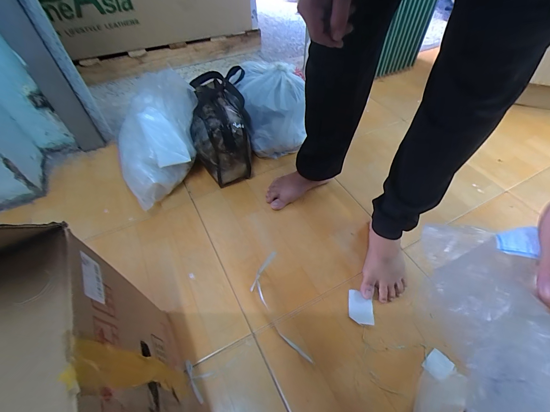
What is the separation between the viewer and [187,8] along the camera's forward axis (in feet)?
4.041

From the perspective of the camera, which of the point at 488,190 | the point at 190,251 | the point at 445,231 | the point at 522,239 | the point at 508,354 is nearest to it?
the point at 508,354

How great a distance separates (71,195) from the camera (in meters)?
0.755

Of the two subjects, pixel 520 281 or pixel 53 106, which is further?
pixel 53 106

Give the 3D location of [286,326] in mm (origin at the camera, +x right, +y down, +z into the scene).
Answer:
(23, 243, 550)

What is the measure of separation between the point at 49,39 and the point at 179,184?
511mm

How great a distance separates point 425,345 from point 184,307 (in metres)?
0.486

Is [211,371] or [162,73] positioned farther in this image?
[162,73]

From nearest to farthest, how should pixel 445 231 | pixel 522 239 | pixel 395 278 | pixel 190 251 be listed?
1. pixel 522 239
2. pixel 445 231
3. pixel 395 278
4. pixel 190 251

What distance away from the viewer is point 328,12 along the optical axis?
380 mm

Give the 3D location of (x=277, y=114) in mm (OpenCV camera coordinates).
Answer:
(7, -263, 784)

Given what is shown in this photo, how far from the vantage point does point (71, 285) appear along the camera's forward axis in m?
0.273

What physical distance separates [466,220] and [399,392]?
1.512ft

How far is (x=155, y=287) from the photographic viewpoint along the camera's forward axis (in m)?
0.597

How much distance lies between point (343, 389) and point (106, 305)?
1.357ft

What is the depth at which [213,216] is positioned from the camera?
0.739m

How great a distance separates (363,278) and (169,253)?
1.498ft

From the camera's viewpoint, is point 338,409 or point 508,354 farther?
point 338,409

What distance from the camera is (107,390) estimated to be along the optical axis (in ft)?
0.843

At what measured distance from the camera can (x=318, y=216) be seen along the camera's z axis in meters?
0.726

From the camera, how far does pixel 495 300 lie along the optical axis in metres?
0.249

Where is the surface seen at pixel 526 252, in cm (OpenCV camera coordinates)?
(26.3, 4.9, 28.5)

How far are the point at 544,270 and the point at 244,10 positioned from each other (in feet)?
4.621
